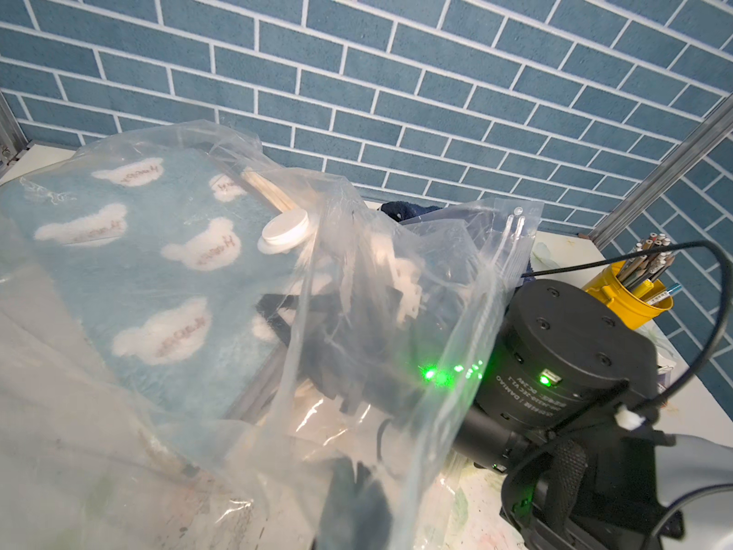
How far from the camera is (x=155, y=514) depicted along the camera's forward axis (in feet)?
0.77

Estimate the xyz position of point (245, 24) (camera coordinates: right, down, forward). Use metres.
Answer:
(-0.163, -0.312, 0.424)

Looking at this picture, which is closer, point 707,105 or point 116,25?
point 116,25

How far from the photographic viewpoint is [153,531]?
22.7 cm

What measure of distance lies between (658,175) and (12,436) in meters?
1.06

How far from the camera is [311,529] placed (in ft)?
0.77

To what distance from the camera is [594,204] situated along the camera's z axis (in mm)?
729

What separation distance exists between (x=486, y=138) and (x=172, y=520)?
0.66 metres

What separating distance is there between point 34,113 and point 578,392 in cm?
73.0

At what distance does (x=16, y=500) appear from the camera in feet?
0.71

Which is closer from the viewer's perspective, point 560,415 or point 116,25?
point 560,415

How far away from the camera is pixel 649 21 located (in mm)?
490

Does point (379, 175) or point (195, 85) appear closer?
point (195, 85)

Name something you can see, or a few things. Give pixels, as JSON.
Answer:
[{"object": "light blue blanket", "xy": [151, 266]}]

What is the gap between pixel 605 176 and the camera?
0.68m

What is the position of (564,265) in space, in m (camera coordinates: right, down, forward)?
(0.409, -0.016, 0.660)

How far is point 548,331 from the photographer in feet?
0.49

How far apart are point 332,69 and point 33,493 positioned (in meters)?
0.55
